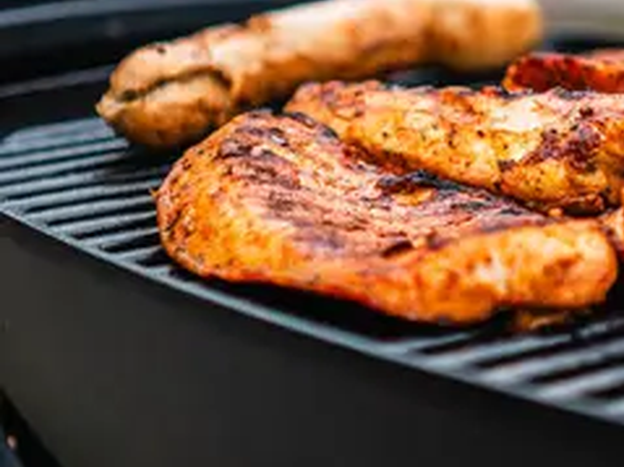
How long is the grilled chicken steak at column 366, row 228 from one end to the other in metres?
0.157 m

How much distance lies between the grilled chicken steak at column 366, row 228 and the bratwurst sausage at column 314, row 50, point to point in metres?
0.100 m

